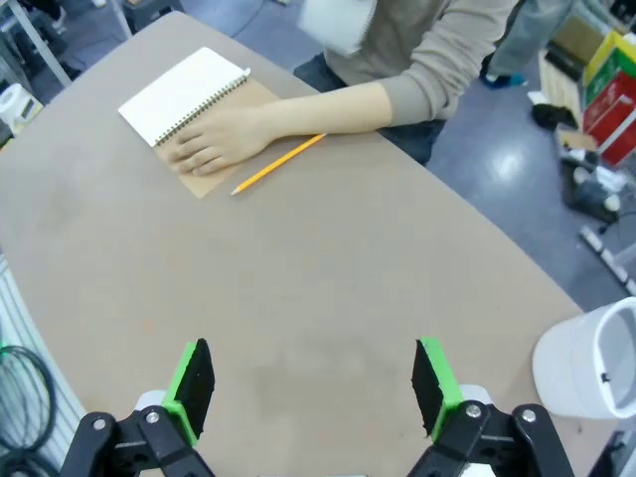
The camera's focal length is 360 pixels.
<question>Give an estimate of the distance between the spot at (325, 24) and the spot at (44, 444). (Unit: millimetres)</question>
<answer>1009 millimetres</answer>
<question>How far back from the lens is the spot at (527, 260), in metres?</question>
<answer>0.464 metres</answer>
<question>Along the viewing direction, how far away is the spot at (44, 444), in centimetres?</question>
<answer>48.3 centimetres</answer>
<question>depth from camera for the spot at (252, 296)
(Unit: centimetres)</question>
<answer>45.1 centimetres</answer>
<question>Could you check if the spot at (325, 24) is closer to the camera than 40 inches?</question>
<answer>yes</answer>
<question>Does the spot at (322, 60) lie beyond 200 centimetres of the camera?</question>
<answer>no</answer>
